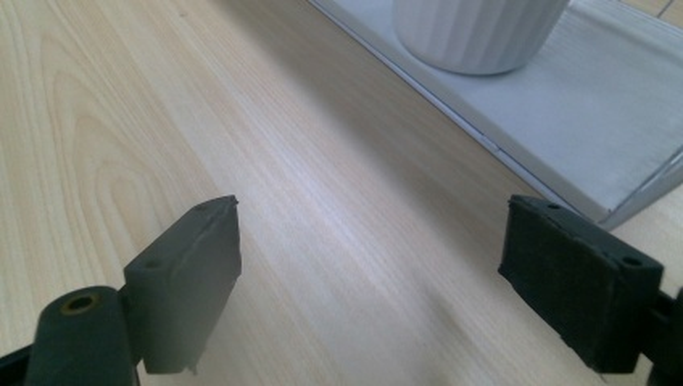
In terms of distance from the camera, does the point at (92,240) exceed the point at (276,89)? True or false?
=> False.
Please tell me whether the point at (392,131) or the point at (553,182) is farther from the camera.
=> point at (392,131)
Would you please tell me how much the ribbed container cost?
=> Sorry, the photo can't show its price.
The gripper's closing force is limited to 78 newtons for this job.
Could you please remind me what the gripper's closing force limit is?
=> It is 78 newtons.
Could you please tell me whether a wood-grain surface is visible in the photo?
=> Yes, it is.
What is the depth value of the pale ribbed cup at (474,26)? [centimetres] Number only.
=> 15.1
Say the depth of the point at (658,201). [centimetres] Number only.
=> 15.7
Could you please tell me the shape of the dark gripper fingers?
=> They are blocky, with flat faces and angled edges.
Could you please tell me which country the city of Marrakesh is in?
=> Marrakesh is in Morocco.
